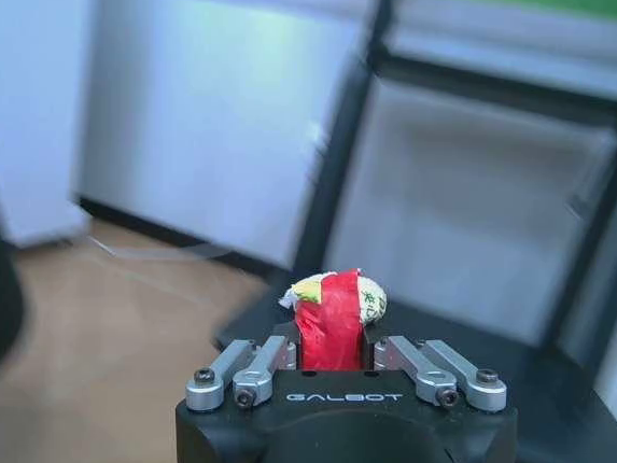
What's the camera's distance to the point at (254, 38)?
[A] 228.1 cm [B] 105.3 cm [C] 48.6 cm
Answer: B
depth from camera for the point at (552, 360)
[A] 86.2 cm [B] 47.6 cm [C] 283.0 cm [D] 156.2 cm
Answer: A
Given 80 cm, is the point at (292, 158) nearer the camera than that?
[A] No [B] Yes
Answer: A
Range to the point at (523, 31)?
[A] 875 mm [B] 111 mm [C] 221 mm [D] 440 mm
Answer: A
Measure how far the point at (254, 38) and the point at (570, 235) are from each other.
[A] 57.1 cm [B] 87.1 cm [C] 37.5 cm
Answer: B
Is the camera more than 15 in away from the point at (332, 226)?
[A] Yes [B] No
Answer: A
